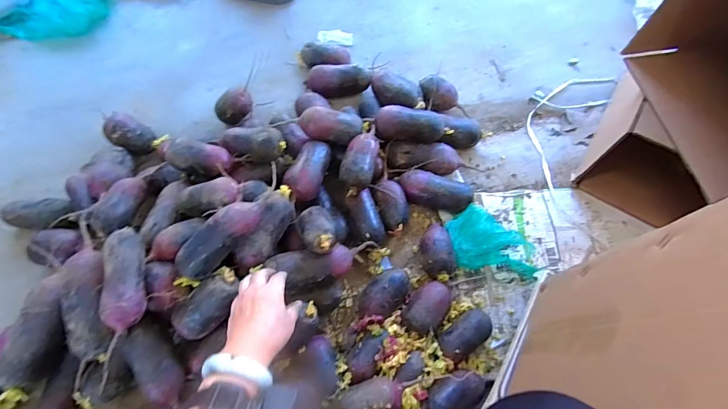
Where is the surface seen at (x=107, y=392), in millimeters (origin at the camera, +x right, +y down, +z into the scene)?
(-389, 287, 570)

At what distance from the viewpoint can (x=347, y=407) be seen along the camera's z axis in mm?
518

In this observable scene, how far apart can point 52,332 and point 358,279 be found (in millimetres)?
476

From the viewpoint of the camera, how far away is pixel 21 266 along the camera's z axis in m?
0.71

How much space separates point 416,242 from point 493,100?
16.04 inches

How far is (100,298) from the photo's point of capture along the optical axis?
0.50 metres

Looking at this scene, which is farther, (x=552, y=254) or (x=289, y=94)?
(x=289, y=94)

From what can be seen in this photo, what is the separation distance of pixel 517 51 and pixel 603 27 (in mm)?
256

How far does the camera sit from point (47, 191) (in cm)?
75.7

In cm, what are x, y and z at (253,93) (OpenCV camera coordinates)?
(-24.7, -24.8, 84.1)

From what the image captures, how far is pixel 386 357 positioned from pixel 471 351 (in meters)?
0.14

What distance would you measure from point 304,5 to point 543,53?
24.42 inches

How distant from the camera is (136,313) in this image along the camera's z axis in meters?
0.50

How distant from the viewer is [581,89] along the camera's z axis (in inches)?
35.31

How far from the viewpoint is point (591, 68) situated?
36.20 inches

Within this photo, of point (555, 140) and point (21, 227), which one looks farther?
point (555, 140)

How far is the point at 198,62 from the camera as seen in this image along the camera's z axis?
2.920 ft

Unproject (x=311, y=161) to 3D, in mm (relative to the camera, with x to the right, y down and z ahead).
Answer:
(-95, -78, 682)

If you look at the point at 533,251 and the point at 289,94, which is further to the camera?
the point at 289,94

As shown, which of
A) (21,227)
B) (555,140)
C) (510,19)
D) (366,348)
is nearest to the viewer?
(366,348)

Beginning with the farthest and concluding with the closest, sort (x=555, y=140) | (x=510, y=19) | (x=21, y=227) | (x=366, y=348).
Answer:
(x=510, y=19) > (x=555, y=140) > (x=21, y=227) > (x=366, y=348)

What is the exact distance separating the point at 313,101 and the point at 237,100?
0.15 meters

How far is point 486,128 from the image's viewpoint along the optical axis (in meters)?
0.86
